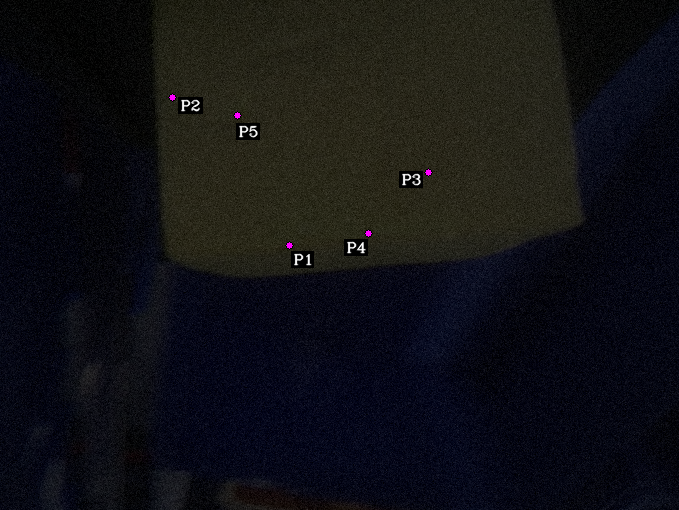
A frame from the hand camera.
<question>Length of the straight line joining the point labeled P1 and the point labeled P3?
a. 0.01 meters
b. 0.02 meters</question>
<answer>b.</answer>
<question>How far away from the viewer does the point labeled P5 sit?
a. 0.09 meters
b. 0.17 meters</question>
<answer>a.</answer>
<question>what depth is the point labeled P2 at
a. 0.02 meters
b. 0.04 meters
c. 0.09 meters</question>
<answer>c.</answer>
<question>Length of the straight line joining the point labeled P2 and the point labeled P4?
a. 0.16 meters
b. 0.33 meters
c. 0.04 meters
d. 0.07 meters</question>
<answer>c.</answer>
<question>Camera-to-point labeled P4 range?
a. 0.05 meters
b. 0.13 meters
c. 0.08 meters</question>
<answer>c.</answer>
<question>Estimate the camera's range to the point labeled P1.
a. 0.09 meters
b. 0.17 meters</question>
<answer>a.</answer>
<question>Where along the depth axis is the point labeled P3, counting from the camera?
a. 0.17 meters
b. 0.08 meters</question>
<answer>b.</answer>
